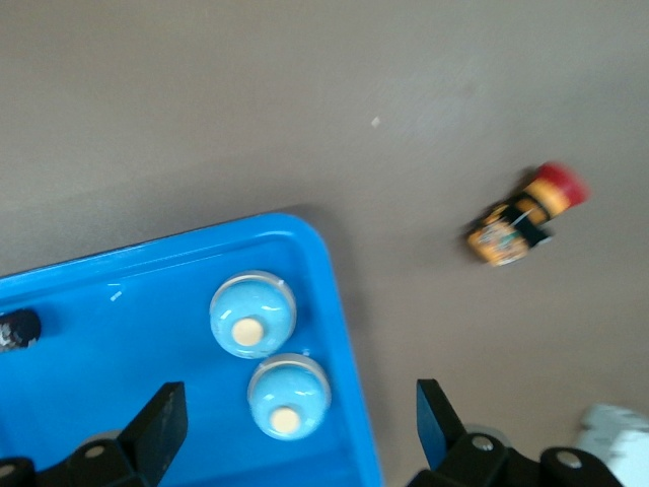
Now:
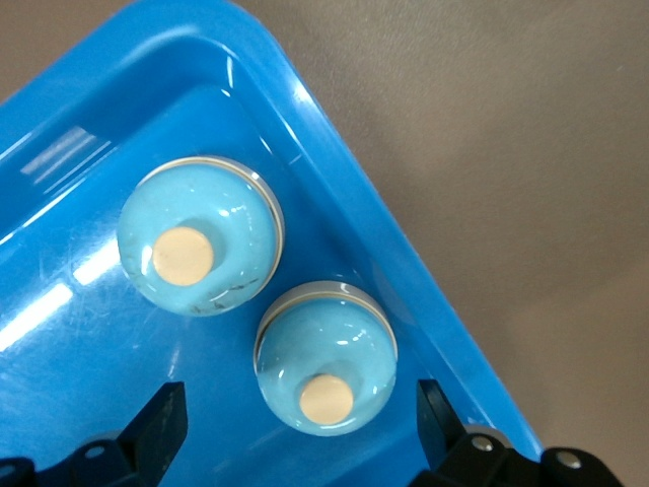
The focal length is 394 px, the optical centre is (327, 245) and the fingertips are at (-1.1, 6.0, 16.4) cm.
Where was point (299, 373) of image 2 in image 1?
[274, 402]
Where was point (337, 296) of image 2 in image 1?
[306, 368]
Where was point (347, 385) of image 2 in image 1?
[297, 416]
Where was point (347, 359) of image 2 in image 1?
[301, 403]
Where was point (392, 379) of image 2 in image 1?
[322, 420]
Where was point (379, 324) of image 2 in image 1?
[322, 389]
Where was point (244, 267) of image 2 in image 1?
[271, 343]
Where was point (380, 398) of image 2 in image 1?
[312, 427]
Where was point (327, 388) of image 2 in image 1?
[286, 414]
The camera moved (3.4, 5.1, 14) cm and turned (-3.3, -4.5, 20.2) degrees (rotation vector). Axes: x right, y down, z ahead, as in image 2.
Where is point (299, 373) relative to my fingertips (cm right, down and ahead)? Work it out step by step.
Match in image 1: (274, 402)
Lens distortion: small
Corrected for the turn = (274, 402) rotated by (3.3, 4.5, -20.2) degrees = (357, 379)
Shift in x = 357 − 299 = 58 px
Pixels from centre = 357 − 327 = 30 px
Depth = (focal length × move right − pixels from centre × move ahead) ÷ shift = (394 × 3.4 − 30 × 14) ÷ 58 = (1339.6 − 420) ÷ 58 = 919.6 ÷ 58 = 15.9 cm
Right of the camera = (x − centre x) × depth ÷ focal length = (299 − 327) × 15.9 ÷ 394 = -1.1 cm
Down from the camera = (y − centre y) × depth ÷ focal length = (373 − 245) × 15.9 ÷ 394 = 5.2 cm
From the fingertips = (right, down, depth) − fingertips = (-1.1, 5.2, 15.9) − (-1.1, 6.0, 16.4) = (0.0, -0.8, -0.5) cm
Is that point where the fingertips would close? yes
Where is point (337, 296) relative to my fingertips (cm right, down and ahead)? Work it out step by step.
Match in image 1: (306, 368)
Lens distortion: small
Corrected for the turn = (306, 368) rotated by (3.3, 4.5, -20.2) degrees = (376, 339)
Shift in y = 339 − 296 = 43 px
Pixels from centre = 339 − 245 = 94 px
Depth = (focal length × move down − pixels from centre × move ahead) ÷ shift = (394 × 5.1 − 94 × 14) ÷ 43 = (2009.4 − 1316) ÷ 43 = 693.4 ÷ 43 = 16.1 cm
Right of the camera = (x − centre x) × depth ÷ focal length = (337 − 327) × 16.1 ÷ 394 = 0.4 cm
Down from the camera = (y − centre y) × depth ÷ focal length = (296 − 245) × 16.1 ÷ 394 = 2.1 cm
From the fingertips = (right, down, depth) − fingertips = (0.4, 2.1, 16.1) − (-1.1, 6.0, 16.4) = (1.5, -3.9, -0.3) cm
Is that point where the fingertips would close? no
